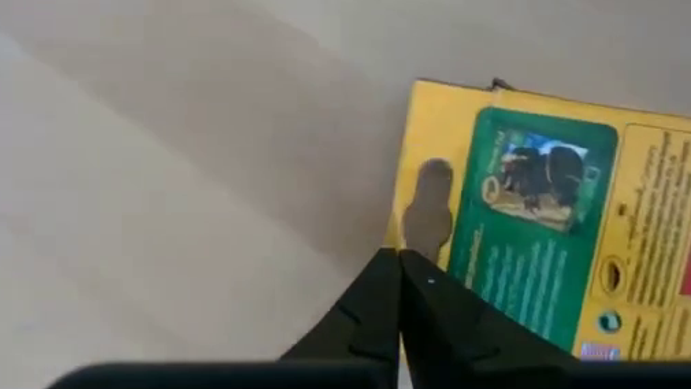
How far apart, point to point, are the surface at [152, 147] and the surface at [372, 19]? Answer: approx. 0.07 m
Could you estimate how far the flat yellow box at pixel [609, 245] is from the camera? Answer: approx. 0.11 m
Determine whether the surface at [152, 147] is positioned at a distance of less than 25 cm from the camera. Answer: yes
